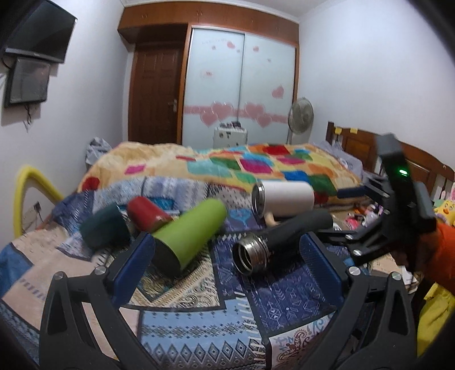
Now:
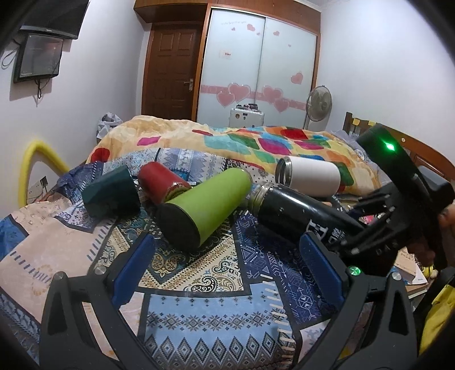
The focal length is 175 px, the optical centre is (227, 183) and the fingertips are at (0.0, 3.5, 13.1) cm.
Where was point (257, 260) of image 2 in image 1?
[232, 280]
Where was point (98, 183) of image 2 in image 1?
[94, 218]
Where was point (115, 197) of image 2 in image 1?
[108, 230]
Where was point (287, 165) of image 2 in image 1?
[260, 191]
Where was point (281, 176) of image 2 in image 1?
[255, 202]
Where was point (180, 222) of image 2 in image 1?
[164, 252]
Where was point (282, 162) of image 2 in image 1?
[256, 188]
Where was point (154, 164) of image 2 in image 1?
[141, 198]
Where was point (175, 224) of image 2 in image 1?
[160, 254]
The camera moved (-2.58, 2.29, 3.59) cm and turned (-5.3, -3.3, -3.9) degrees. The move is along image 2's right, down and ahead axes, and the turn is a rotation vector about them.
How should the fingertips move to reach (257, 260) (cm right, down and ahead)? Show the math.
In image 1: (232, 280)
Lens distortion: too large to triangulate
Depth by eye ≈ 19.7 cm
Right of the camera ≈ 3.6 cm
Down from the camera ≈ 9.4 cm
Offset = (right, down, depth) - fingertips = (3.6, 9.4, 19.7) - (0.0, 3.5, 13.1) = (3.6, 5.9, 6.6) cm
Would the fingertips close on that exact spot? no
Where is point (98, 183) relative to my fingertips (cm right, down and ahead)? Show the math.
In image 1: (94, 218)
Lens distortion: too large to triangulate
Depth by eye ≈ 20.7 cm
Right of the camera ≈ -19.0 cm
Down from the camera ≈ 0.0 cm
Offset = (right, down, depth) - fingertips = (-19.0, 0.0, 20.7) - (0.0, 3.5, 13.1) = (-19.0, -3.5, 7.6) cm
Would the fingertips close on that exact spot? no
